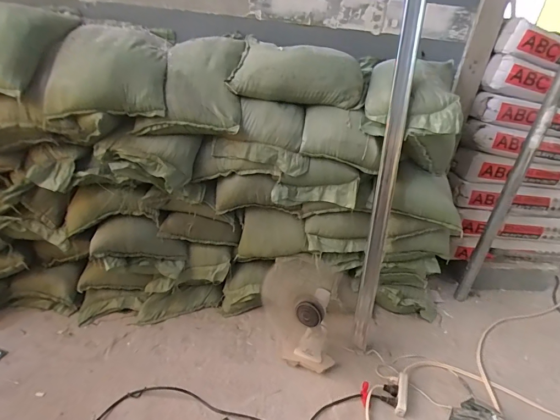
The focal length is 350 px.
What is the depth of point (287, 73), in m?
0.912
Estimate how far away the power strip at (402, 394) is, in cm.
95.7
